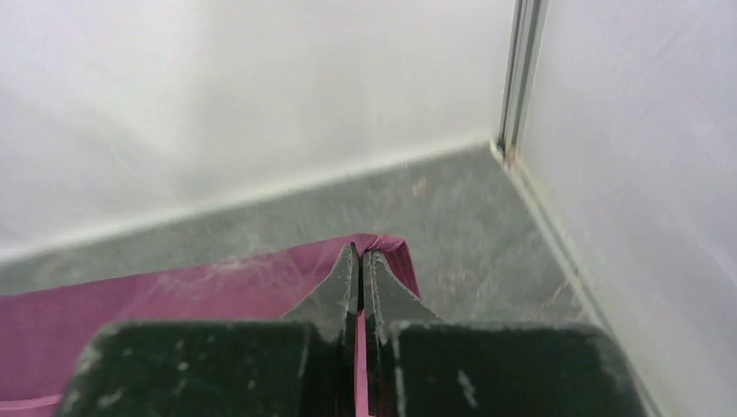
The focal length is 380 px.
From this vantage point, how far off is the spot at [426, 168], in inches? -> 25.2 inches.
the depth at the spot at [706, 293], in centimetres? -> 31.6 centimetres.
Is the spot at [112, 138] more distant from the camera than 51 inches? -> Nope.
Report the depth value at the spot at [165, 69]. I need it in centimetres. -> 49.1 centimetres.
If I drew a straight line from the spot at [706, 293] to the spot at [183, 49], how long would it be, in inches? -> 24.0 inches.
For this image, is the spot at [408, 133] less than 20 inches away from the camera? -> Nope.
